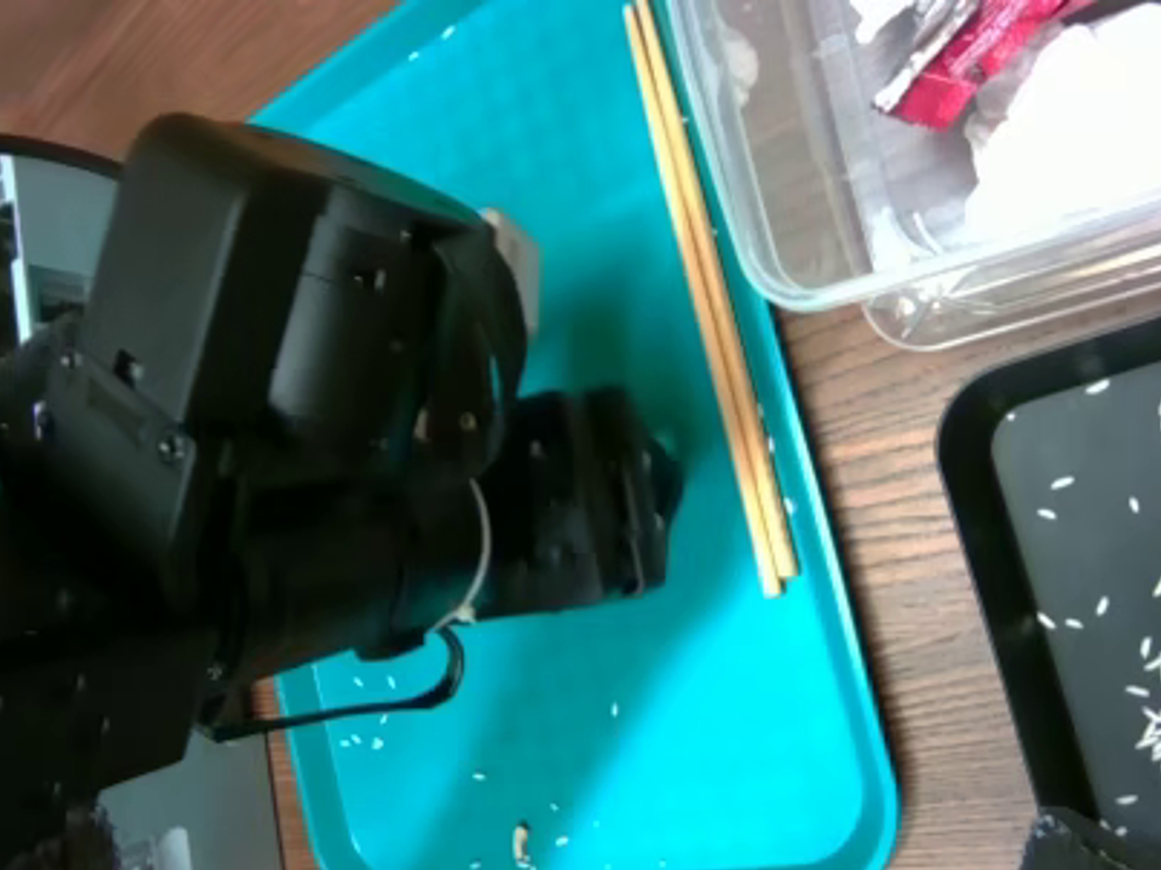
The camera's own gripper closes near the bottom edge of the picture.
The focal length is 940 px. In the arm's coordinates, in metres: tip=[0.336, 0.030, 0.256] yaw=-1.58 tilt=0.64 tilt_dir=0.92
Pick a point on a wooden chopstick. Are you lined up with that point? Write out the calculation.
Wooden chopstick: at (750, 450)
Spot straight below the gripper: (964, 577)
Offset right in the picture ≈ -0.077 m
Offset up in the picture ≈ 0.043 m
Picture right, in the arm's axes = (cos(yaw), sin(yaw)) = (cos(-1.58), sin(-1.58)) = (-0.009, -1.000)
Picture up, in the arm's axes = (-sin(yaw), cos(yaw)) = (1.000, -0.009)
Move = offset right * picture right + offset up * picture up = -0.077 * (-0.009, -1.000) + 0.043 * (1.000, -0.009) = (0.044, 0.077) m
Target = tip + move = (0.336, 0.030) + (0.044, 0.077) = (0.380, 0.107) m
Length of the move = sqrt(0.044^2 + 0.077^2) = 0.089 m
Lined up (within 0.02 m)? 0.089 >= 0.02, so no
